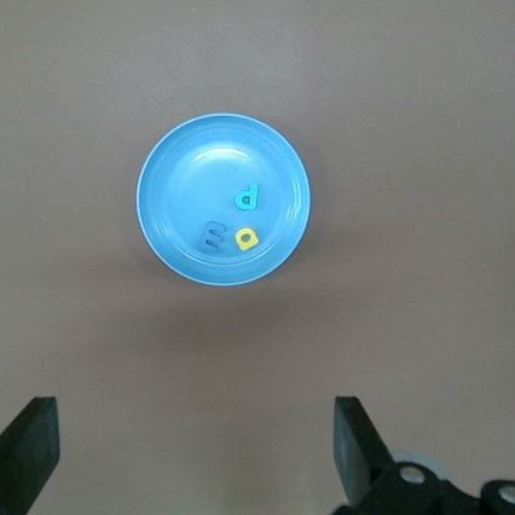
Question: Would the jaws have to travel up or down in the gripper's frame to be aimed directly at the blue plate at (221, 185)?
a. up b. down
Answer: a.

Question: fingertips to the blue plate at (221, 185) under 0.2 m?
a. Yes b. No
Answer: b.

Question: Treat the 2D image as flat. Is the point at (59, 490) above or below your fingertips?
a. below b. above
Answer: a.

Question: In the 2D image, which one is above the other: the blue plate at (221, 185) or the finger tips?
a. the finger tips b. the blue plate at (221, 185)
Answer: b.

